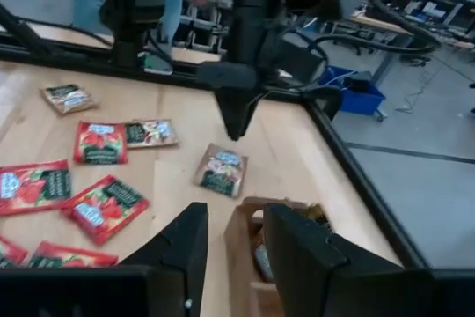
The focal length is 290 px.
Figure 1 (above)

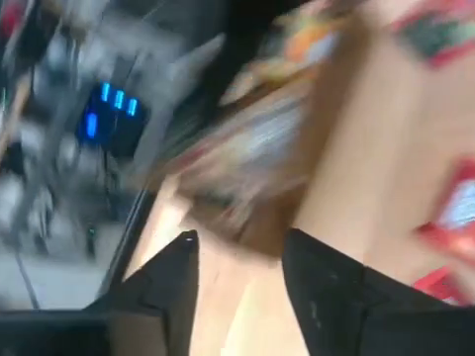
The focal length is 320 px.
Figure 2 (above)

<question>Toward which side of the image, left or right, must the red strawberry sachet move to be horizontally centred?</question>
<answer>left</answer>
